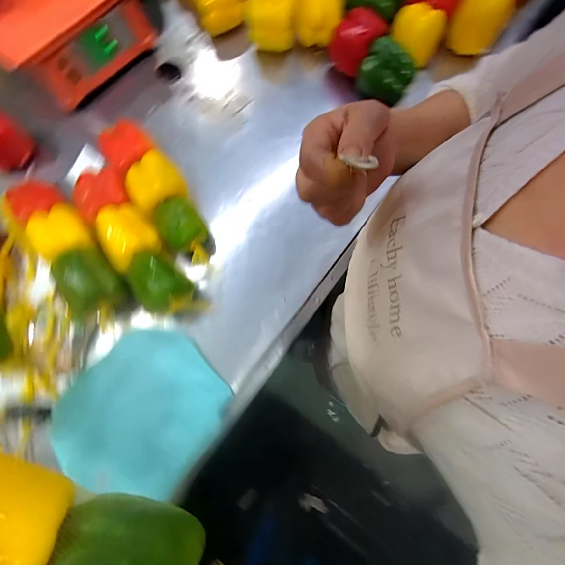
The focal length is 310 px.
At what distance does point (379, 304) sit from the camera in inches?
10.75

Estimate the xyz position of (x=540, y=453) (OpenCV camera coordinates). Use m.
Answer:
(0.125, 0.083, 0.149)

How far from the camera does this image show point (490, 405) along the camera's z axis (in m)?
0.17

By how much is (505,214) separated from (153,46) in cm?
76.9

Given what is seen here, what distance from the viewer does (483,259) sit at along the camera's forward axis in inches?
7.89

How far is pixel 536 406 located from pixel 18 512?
1.004ft

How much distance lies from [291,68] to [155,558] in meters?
0.79

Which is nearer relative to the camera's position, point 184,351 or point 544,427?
point 544,427

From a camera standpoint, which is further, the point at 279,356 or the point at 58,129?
the point at 58,129

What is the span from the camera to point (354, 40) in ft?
1.90

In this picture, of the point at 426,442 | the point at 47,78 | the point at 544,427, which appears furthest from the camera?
the point at 47,78

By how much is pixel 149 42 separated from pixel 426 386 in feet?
2.67

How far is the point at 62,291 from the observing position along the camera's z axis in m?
0.47

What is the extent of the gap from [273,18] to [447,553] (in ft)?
3.89

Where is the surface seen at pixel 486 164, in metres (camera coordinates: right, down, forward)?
(0.147, -0.085, 0.222)

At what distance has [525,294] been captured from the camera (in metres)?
0.17

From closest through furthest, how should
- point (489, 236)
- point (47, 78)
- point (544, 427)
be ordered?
1. point (544, 427)
2. point (489, 236)
3. point (47, 78)

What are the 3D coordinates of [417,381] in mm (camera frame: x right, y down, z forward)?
(95, 69, 216)

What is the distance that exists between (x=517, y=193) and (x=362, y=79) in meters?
0.53

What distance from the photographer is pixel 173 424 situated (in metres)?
0.49

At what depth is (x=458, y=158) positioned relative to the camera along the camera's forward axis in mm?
241

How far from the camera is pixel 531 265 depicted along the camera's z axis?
174 millimetres

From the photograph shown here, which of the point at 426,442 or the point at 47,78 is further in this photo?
the point at 47,78
